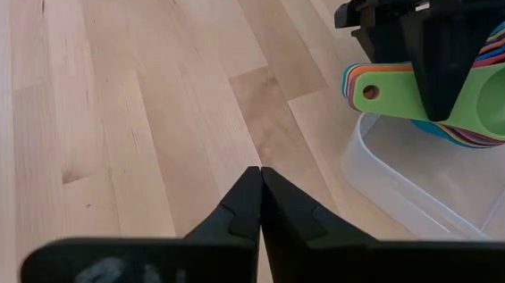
Determine how far the end effector tips are from the measuring cups at (475,103).
(a) 0.085 meters
(b) 0.337 meters
(c) 0.169 meters
Answer: c
